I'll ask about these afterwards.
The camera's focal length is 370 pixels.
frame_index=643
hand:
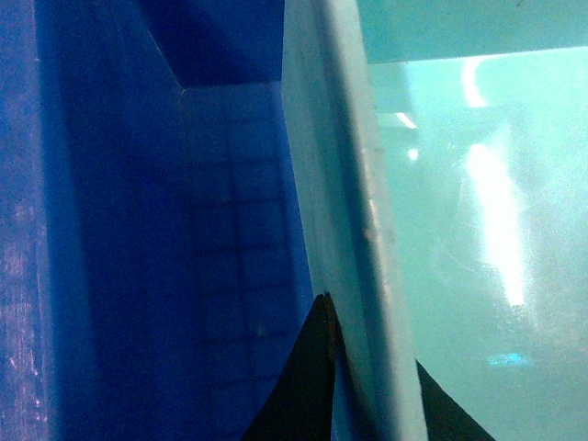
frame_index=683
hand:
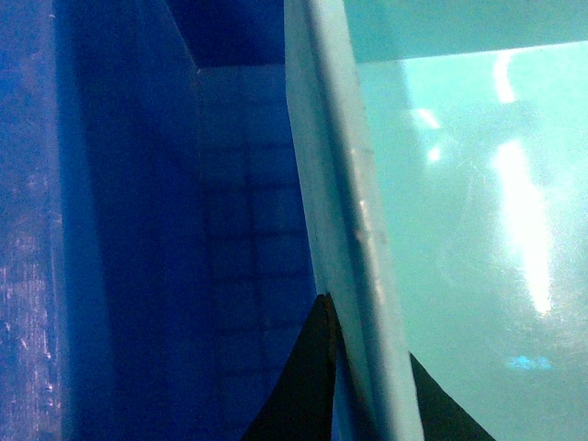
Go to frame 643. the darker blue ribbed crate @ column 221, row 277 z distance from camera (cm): 23
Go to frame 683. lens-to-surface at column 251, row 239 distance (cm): 23
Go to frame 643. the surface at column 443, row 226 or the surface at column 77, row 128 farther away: surface at column 443, row 226
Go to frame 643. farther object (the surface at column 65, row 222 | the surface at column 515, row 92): surface at column 515, row 92
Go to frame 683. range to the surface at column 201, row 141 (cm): 24
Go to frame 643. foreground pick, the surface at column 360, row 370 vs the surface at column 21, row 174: surface at column 360, row 370
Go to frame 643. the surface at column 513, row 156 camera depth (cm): 16
